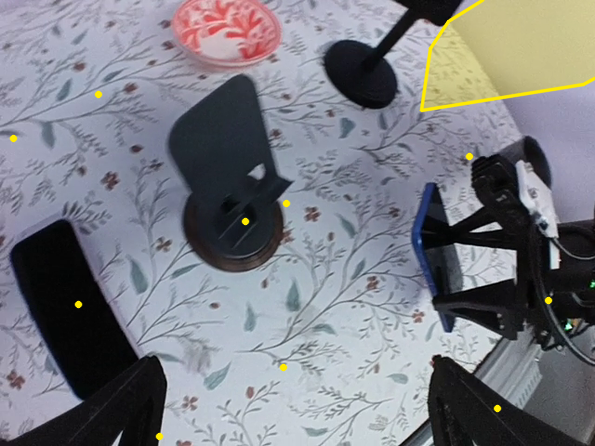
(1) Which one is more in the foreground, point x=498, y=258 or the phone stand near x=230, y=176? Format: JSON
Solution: {"result": "phone stand near x=230, y=176"}
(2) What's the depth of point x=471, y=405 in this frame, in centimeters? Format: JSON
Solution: {"result_cm": 6.4}
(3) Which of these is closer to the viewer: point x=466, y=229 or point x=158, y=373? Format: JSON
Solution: {"result": "point x=158, y=373"}
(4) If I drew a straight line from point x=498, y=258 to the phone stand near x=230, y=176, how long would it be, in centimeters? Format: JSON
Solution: {"result_cm": 41.5}
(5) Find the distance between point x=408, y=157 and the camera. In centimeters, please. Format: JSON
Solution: {"result_cm": 38.6}
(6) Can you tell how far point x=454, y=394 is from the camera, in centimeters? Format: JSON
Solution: {"result_cm": 7.4}
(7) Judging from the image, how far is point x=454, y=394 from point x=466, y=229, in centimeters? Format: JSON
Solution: {"result_cm": 22.9}
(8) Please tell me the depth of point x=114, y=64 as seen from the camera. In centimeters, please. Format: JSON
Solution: {"result_cm": 28.3}
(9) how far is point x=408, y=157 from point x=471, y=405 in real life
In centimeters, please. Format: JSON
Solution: {"result_cm": 36.1}
